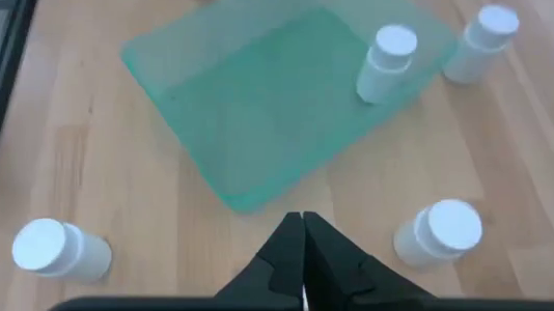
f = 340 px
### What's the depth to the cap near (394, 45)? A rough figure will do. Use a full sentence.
The cap near (394, 45) has a depth from the camera of 29 cm.

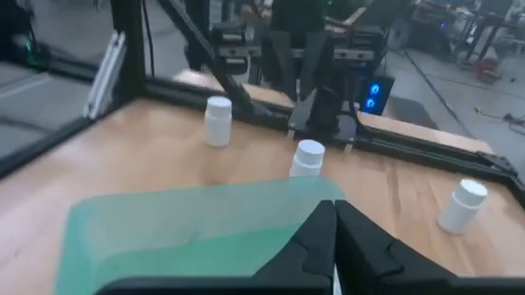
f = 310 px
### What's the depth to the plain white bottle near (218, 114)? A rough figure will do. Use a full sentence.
The plain white bottle near (218, 114) has a depth from the camera of 46 cm.

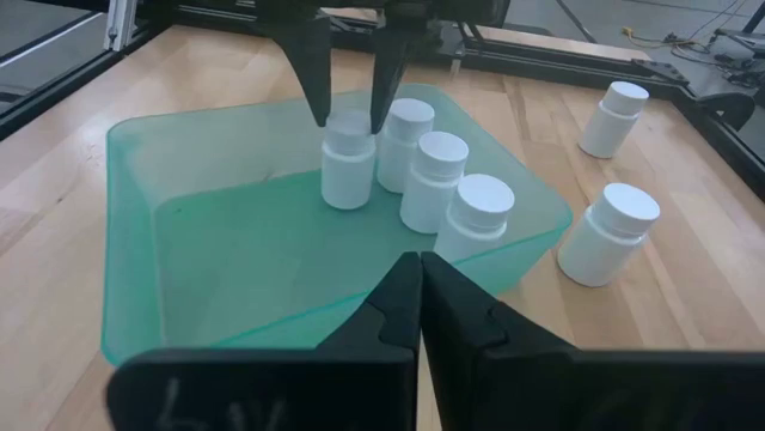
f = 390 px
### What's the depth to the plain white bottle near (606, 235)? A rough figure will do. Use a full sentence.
The plain white bottle near (606, 235) has a depth from the camera of 26 cm.

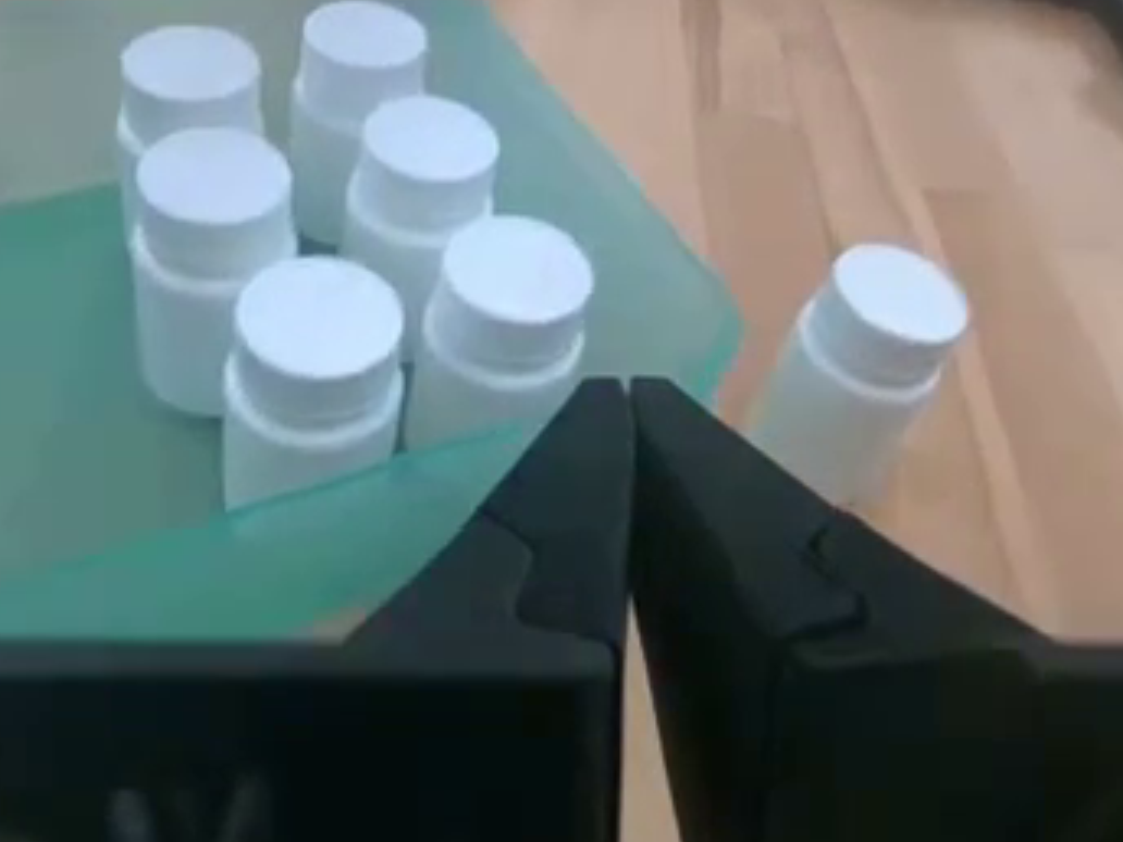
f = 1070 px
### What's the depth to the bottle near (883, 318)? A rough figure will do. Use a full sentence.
The bottle near (883, 318) has a depth from the camera of 27 cm.

